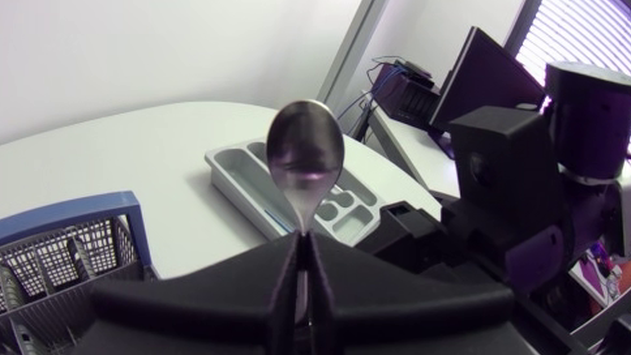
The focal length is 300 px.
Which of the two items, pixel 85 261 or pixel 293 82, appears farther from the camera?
pixel 293 82

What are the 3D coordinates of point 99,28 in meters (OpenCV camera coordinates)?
(-0.426, -0.292, 0.414)

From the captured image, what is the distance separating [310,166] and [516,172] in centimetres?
8.2

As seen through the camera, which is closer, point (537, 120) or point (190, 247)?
point (537, 120)

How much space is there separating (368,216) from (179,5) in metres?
0.626

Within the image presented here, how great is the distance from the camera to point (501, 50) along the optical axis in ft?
3.170

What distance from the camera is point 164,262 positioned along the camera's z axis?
368 mm

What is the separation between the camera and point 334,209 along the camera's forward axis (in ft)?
1.816

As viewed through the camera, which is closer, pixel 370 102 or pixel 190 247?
pixel 190 247

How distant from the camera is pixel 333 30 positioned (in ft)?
3.594

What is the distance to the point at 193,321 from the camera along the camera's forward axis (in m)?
0.037

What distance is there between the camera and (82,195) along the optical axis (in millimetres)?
375

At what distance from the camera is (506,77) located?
1.048m

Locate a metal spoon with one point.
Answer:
(305, 158)

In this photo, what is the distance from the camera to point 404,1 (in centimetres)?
149.8

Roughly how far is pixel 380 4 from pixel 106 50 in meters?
0.720

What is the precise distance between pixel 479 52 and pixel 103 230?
1.247m

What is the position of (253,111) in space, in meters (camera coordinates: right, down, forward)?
(-0.178, -0.190, 0.826)
